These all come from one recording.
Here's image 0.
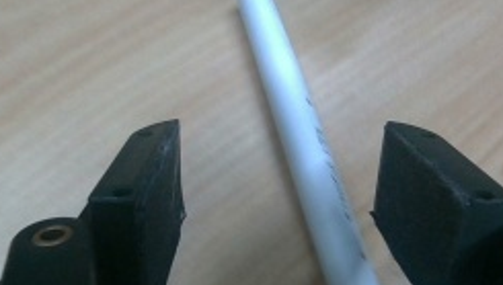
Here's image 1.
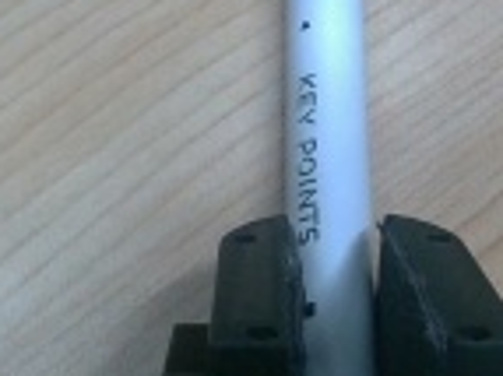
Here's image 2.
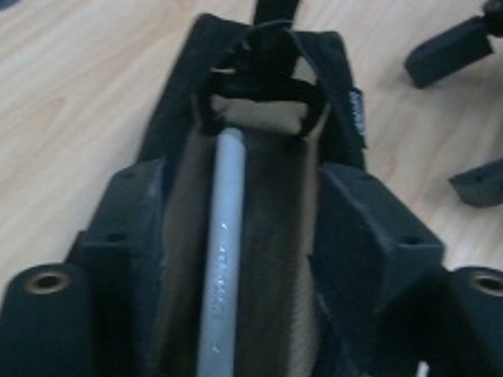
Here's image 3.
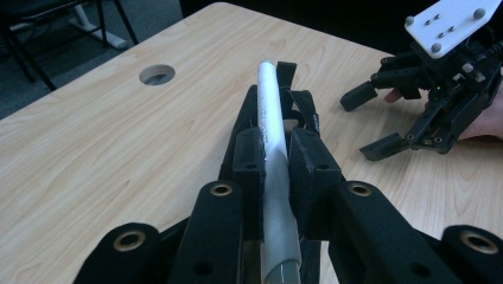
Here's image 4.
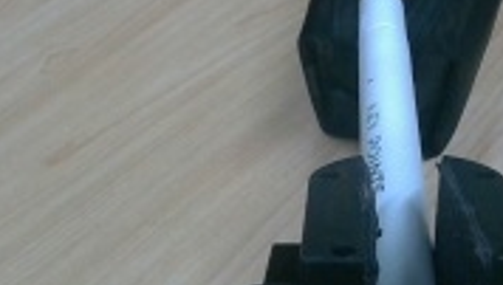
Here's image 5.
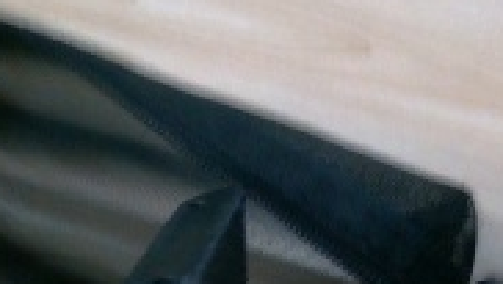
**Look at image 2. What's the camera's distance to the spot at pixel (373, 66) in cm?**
28.6 centimetres.

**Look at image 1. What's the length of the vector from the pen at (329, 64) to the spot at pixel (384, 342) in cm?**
4.2 centimetres.

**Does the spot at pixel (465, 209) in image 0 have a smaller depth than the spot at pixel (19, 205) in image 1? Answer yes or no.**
Yes.

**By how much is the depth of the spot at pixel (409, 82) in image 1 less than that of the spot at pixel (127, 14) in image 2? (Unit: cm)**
15.5 centimetres.

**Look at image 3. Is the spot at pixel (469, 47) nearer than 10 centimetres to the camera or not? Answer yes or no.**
No.

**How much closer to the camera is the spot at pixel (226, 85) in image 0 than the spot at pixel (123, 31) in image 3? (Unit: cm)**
143.9 centimetres.

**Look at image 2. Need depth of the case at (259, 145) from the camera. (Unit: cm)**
23.8 centimetres.

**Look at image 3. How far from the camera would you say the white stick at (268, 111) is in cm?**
15.3 centimetres.

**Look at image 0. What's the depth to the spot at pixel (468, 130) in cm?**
14.4 centimetres.

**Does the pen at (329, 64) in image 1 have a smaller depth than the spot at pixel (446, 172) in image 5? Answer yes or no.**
Yes.

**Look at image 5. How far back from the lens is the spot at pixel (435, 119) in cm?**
18.2 centimetres.

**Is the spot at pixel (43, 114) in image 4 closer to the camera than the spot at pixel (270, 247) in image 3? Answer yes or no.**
No.

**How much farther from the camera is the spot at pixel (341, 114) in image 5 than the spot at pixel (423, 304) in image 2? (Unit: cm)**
11.2 centimetres.

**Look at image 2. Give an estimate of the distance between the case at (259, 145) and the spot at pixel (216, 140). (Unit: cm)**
2.1 centimetres.

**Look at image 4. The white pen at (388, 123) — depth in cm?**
14.8 centimetres.

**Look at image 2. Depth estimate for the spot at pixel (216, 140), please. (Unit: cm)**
23.6 centimetres.

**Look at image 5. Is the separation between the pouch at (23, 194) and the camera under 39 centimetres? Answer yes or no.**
Yes.

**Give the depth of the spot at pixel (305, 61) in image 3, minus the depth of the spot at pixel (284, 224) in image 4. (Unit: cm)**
14.6 centimetres.

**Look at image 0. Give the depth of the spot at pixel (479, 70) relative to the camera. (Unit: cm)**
15.5 centimetres.

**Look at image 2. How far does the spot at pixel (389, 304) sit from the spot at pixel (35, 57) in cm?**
24.6 centimetres.

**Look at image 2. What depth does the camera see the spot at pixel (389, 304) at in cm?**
7.8 centimetres.

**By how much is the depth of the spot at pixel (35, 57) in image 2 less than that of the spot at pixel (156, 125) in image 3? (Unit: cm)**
4.4 centimetres.

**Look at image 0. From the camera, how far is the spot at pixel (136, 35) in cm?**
15.9 centimetres.

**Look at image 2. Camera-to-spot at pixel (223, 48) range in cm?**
18.0 centimetres.

